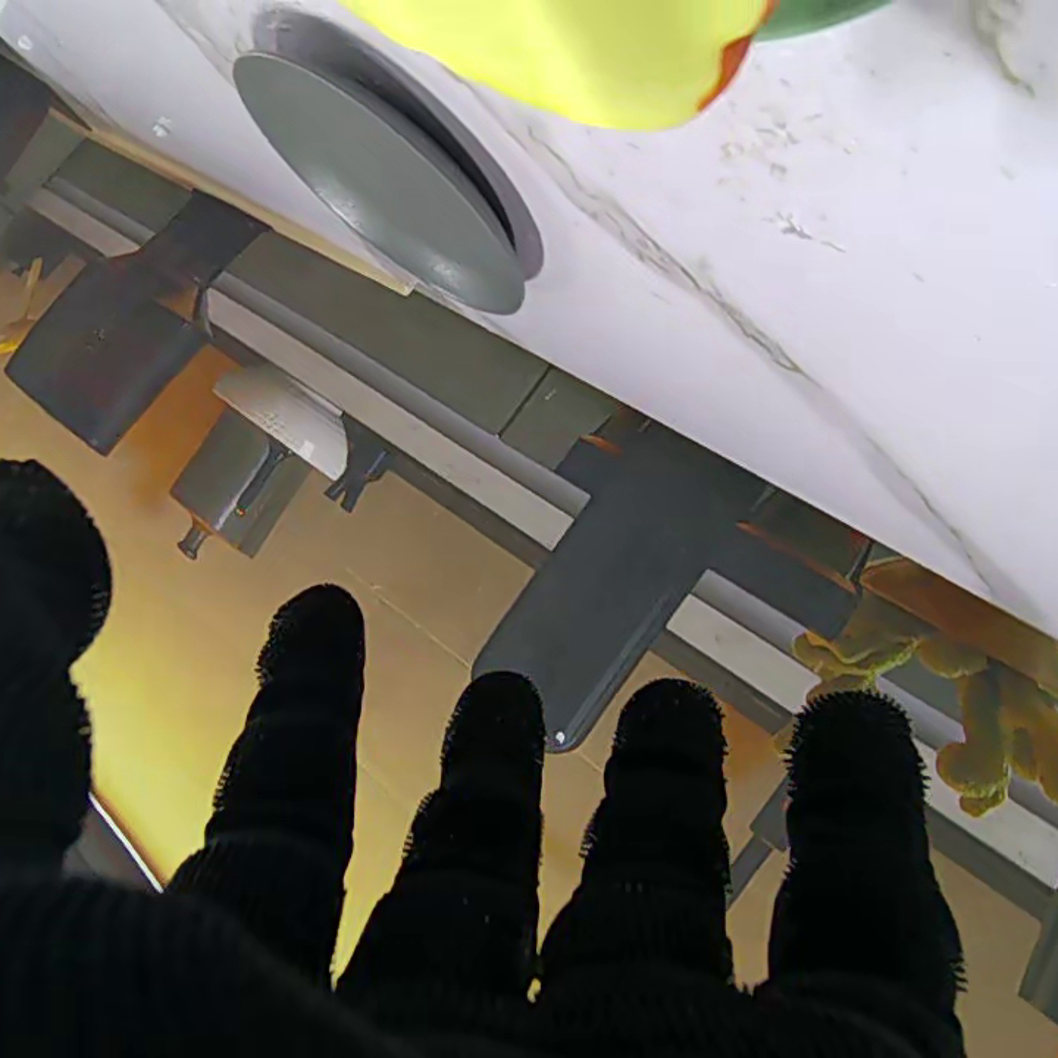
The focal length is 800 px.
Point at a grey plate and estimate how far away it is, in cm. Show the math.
Position in the image: (373, 166)
Edges: (246, 54), (522, 300)
Size in pixels = √((522 - 246)² + (300 - 54)²) = 370 px
True size ≈ 17.6 cm
Distance = focal length × true size / size in pixels = 800 × 17.6 / 370 = 38.1 cm
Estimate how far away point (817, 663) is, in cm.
45.4
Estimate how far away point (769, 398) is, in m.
0.367
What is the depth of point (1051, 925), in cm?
38.1
